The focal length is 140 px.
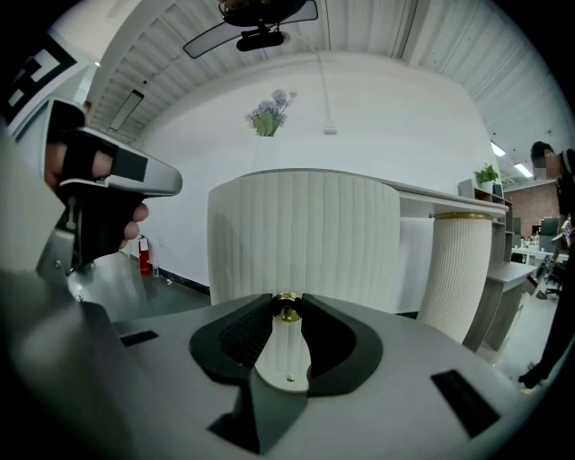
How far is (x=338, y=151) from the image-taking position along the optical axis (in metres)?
0.796

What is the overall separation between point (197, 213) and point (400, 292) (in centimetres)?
169.6

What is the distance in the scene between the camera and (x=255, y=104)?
3.104ft

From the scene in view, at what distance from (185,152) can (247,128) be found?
30.30 inches

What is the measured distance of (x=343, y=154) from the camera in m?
0.788

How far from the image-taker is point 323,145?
81.7 centimetres

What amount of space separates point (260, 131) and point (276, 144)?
0.599 m

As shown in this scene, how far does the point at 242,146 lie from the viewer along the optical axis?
96.2cm

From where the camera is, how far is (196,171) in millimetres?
1075

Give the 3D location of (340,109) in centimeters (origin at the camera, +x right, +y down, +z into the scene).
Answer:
(40.8, -89.8, 78.2)

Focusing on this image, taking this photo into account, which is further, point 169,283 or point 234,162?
point 169,283

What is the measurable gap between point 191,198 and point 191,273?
2.311 feet

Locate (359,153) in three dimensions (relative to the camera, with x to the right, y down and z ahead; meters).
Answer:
(0.482, -0.496, 0.762)

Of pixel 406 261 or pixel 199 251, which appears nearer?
pixel 406 261

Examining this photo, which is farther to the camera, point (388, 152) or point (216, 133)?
point (216, 133)

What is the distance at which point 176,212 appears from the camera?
1.135m

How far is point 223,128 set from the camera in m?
1.016
